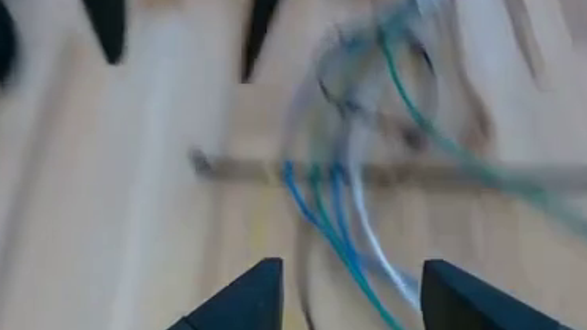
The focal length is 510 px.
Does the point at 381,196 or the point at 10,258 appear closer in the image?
the point at 381,196

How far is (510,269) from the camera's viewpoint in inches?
7.93

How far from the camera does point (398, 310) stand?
0.205m

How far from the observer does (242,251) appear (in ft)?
0.776

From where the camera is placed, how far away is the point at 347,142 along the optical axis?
0.252m

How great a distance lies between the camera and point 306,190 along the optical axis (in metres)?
0.245

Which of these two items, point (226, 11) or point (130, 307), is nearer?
point (130, 307)

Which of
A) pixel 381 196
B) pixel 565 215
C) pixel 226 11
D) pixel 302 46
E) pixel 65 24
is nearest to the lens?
pixel 565 215

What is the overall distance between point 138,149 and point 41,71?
0.359ft

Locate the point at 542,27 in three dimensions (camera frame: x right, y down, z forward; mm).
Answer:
(126, -69, 257)

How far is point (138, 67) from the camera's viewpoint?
1.049 feet

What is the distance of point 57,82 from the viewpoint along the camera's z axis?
33.1 cm

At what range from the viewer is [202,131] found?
0.918 feet

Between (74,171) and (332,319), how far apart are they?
0.560 ft

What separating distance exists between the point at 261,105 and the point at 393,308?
13.1 centimetres

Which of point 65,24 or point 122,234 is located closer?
point 122,234

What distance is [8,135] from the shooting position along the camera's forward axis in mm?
318

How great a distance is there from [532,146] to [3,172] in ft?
0.942

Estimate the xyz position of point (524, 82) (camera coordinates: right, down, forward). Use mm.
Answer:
(111, -39, 244)

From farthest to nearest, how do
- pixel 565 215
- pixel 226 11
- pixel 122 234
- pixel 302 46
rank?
pixel 226 11 > pixel 302 46 > pixel 122 234 > pixel 565 215

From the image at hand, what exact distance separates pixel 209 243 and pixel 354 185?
0.074 m

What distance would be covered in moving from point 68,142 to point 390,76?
188 mm

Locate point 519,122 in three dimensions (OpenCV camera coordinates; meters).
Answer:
(0.105, -0.020, 0.234)
